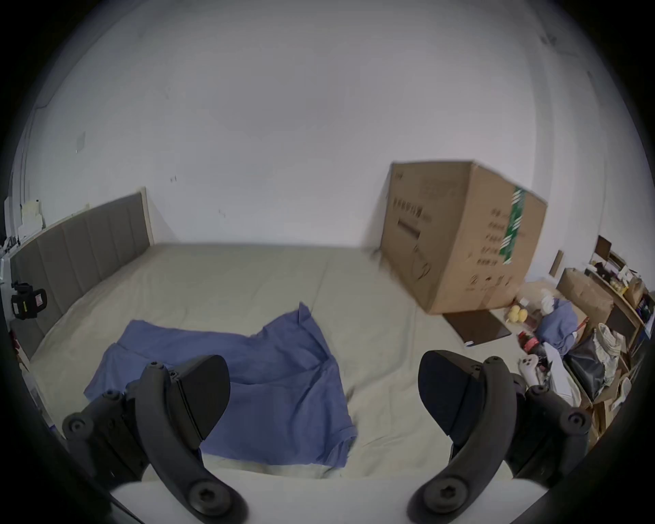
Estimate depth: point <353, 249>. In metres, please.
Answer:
The depth is 1.067 m.
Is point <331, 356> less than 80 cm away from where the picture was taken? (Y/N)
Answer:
Y
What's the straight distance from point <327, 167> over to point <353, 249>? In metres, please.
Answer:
About 0.463 m, straight-line.
